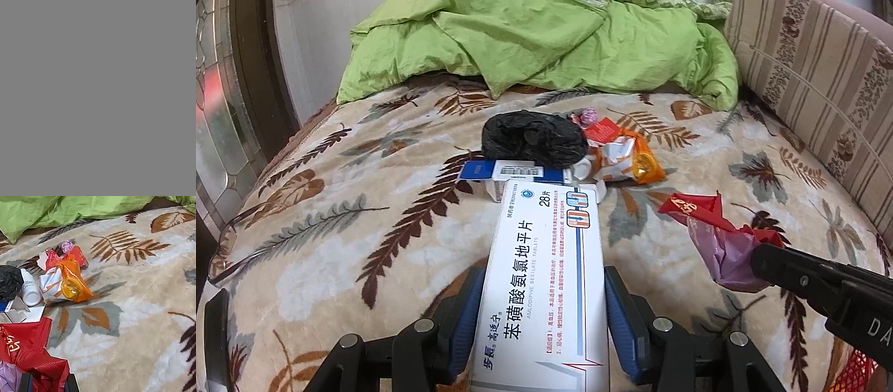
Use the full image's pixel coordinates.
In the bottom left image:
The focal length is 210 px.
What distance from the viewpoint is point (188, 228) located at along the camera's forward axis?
442 mm

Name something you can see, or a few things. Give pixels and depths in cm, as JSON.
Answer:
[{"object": "white bottle", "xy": [31, 288], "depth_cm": 30.1}, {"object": "purple bag", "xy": [8, 379], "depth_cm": 11.0}]

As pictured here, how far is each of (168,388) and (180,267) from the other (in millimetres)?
211

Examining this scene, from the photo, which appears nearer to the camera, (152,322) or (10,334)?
(10,334)

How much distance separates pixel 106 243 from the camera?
437mm

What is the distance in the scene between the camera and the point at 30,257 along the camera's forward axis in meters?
0.439

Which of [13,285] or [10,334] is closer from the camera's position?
[10,334]

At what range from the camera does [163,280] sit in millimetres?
309

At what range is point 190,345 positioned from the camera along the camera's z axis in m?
0.210

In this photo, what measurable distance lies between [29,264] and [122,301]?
22.6cm

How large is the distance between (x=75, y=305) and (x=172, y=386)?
0.175 metres

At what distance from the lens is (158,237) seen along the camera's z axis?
16.66 inches

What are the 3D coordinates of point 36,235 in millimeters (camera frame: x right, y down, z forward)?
(-162, -165, 544)

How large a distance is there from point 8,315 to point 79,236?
288 millimetres

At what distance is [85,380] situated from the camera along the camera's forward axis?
0.648 feet

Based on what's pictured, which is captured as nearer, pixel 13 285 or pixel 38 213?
pixel 13 285

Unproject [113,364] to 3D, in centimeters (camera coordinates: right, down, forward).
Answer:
(1.8, 7.2, 20.9)

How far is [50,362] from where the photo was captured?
11.2cm
